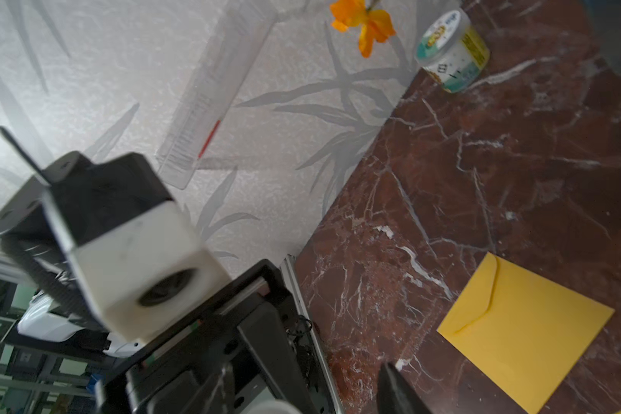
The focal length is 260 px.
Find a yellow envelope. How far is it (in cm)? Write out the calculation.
Pixel: (520, 324)
Endpoints: (483, 372), (551, 281)
Size in the image = √((551 − 483)² + (372 − 281)²) = 114 px
Physical size ≈ 10.9 cm
Distance = focal length × physical size / size in the image = 260 × 10.9 / 114 = 24.9 cm
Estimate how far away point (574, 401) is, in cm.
21.5
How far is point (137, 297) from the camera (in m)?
0.07
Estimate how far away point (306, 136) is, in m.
0.64
